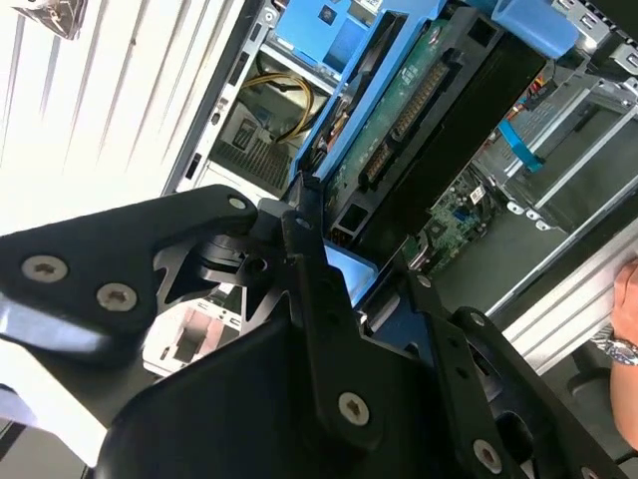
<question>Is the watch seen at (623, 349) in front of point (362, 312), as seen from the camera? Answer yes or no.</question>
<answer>no</answer>
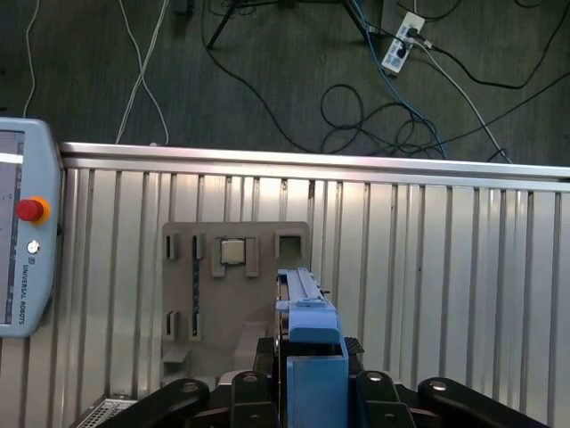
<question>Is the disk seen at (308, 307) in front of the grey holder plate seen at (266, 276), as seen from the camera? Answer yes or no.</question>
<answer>yes</answer>
